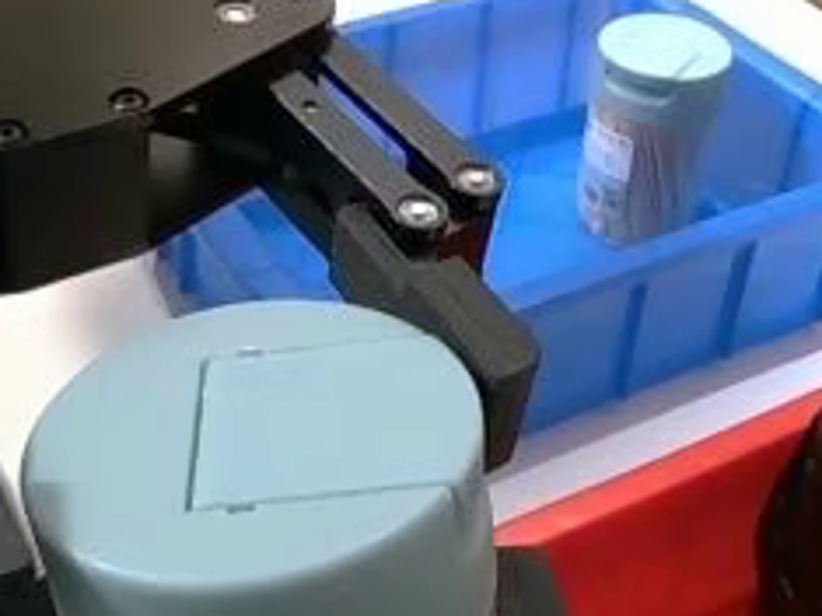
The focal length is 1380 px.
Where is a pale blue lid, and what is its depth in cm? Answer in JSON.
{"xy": [250, 491], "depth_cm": 11.9}
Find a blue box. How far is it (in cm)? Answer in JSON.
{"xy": [498, 64], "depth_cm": 59.0}
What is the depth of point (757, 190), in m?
0.54
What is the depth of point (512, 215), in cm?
57.0
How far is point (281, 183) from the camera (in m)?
0.19
